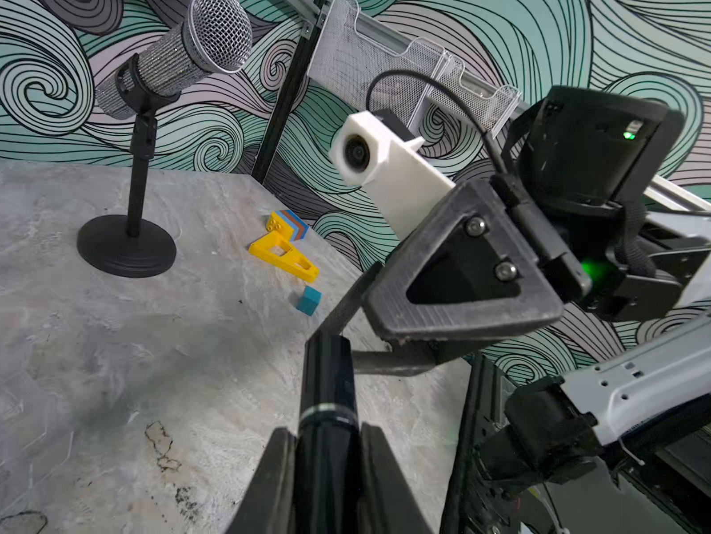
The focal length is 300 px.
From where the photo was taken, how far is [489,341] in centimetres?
14.1

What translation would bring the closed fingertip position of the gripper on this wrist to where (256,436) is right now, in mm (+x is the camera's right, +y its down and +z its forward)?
(-92, 109, 198)

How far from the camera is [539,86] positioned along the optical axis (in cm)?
57.0

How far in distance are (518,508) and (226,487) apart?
0.38 meters

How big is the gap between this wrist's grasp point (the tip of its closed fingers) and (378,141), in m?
0.15

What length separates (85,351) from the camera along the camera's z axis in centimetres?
26.0

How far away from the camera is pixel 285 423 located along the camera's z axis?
319mm

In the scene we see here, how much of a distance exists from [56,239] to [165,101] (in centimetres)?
21.4

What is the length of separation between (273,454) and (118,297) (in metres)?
0.35

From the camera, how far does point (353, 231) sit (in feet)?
2.57

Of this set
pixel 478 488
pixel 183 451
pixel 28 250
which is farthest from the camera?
pixel 478 488

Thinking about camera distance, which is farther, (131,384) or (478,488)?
(478,488)

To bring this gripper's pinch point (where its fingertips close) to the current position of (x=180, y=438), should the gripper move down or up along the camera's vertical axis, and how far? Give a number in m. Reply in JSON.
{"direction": "down", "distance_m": 0.092}

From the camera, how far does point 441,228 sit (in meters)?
0.13

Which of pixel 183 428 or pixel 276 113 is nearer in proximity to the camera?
pixel 183 428

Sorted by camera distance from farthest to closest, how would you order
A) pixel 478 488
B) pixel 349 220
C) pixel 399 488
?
pixel 349 220 → pixel 478 488 → pixel 399 488

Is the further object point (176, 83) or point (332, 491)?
point (176, 83)

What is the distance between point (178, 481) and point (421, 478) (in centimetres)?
27.2

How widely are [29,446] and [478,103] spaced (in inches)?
27.15

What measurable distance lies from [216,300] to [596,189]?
0.40m

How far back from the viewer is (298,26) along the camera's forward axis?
2.328 ft

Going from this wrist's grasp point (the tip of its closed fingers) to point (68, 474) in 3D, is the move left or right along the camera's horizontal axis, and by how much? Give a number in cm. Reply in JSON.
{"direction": "left", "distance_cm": 20.0}

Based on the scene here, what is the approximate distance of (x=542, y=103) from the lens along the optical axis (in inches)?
7.26

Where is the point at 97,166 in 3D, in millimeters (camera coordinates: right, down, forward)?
(-442, -162, 472)

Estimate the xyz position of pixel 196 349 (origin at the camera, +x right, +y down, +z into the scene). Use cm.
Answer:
(-18.3, 8.9, 32.5)

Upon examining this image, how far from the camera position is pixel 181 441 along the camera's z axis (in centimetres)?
25.1

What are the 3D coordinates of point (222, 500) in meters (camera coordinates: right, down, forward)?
(-0.112, 0.182, 0.237)
